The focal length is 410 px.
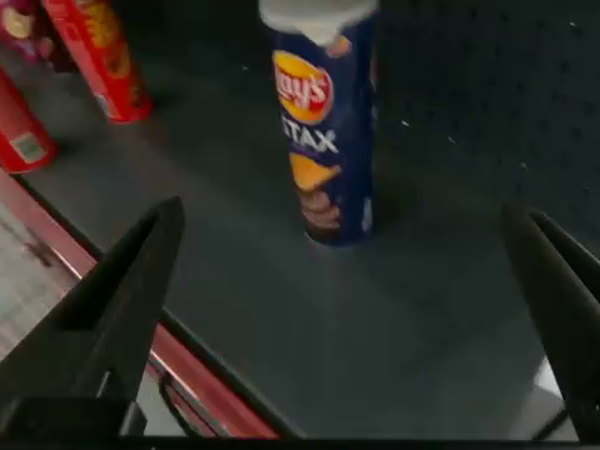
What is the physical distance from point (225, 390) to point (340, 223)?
0.16 metres

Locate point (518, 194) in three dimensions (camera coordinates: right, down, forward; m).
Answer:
(0.209, -0.029, 0.389)

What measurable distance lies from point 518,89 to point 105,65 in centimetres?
46.1

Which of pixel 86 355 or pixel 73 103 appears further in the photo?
pixel 73 103

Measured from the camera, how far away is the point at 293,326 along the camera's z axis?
0.33 metres

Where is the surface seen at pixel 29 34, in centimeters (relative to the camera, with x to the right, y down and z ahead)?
(-42.3, -29.9, 65.4)

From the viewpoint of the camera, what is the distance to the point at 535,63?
0.31 m

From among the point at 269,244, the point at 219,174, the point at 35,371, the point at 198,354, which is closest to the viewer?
the point at 35,371

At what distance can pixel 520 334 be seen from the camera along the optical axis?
0.30 m

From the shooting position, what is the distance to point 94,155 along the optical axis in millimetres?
531

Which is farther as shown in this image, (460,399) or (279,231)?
(279,231)

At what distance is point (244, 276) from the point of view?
368mm

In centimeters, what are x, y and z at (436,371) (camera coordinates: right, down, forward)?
(9.8, 10.5, 29.1)

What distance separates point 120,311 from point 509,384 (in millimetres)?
282

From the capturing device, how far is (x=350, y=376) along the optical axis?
0.30 m

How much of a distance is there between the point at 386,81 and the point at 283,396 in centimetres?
30.8

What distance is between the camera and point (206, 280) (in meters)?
0.37

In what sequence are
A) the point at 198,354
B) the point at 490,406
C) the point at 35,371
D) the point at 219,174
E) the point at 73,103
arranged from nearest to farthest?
the point at 35,371 → the point at 490,406 → the point at 198,354 → the point at 219,174 → the point at 73,103

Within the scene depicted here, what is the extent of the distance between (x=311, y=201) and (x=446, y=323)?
14.2cm

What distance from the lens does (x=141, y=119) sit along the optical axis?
575 millimetres

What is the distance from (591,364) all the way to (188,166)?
46.2 cm

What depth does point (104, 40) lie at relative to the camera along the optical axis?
0.49 m

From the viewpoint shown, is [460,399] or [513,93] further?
[513,93]
